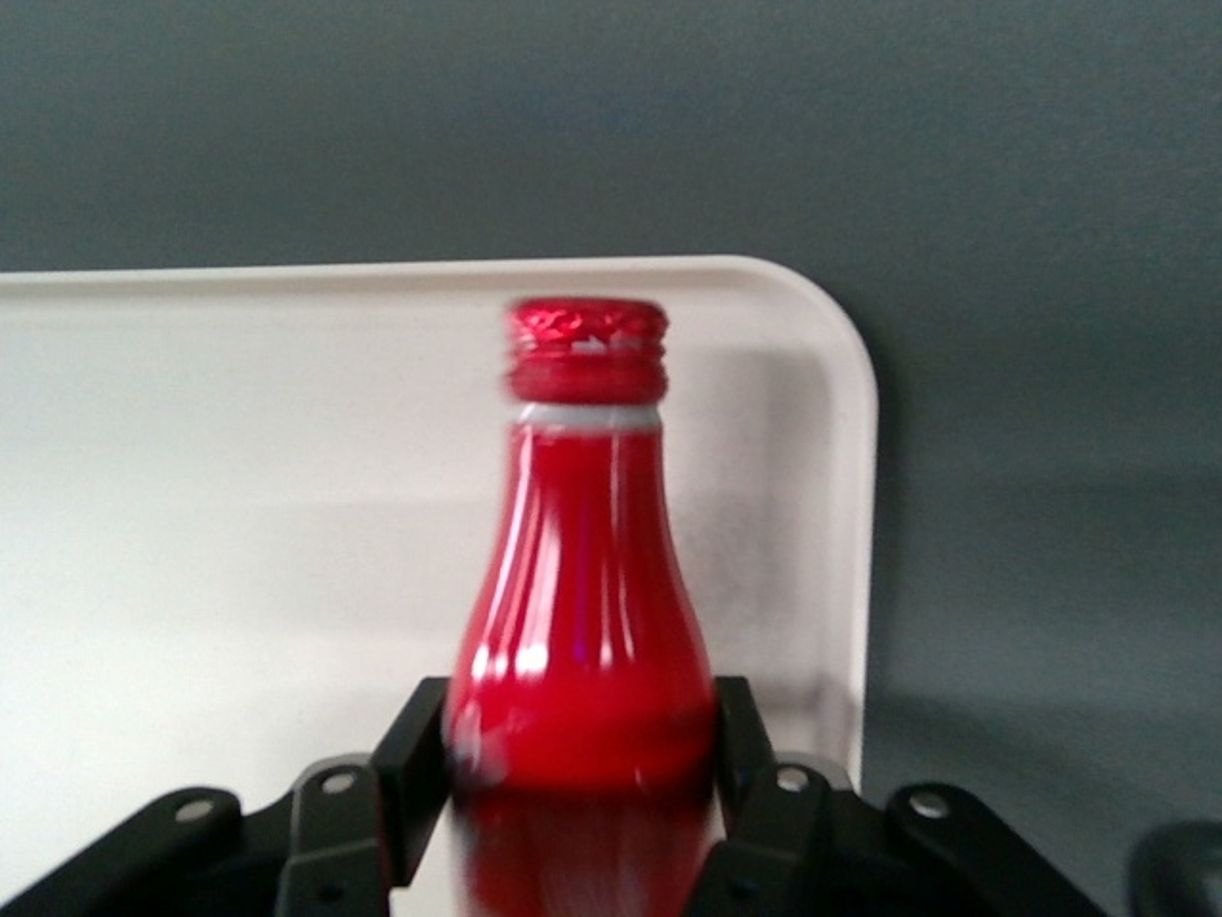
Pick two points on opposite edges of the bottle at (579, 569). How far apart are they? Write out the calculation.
Physical size ≈ 8.0 cm
Edges: (579, 298), (579, 791)
Size in pixels = 791 − 298 = 493 px
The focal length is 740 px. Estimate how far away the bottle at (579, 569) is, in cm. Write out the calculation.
Distance from the camera = focal length × physical size ÷ size in pixels = 740 × 8.0 ÷ 493 = 12.0 cm
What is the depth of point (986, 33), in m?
0.176
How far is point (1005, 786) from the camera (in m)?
0.174
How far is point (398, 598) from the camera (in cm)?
20.4
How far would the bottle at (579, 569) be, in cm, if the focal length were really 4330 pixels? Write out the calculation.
Distance from the camera = focal length × physical size ÷ size in pixels = 4330 × 8.0 ÷ 493 = 70.3 cm
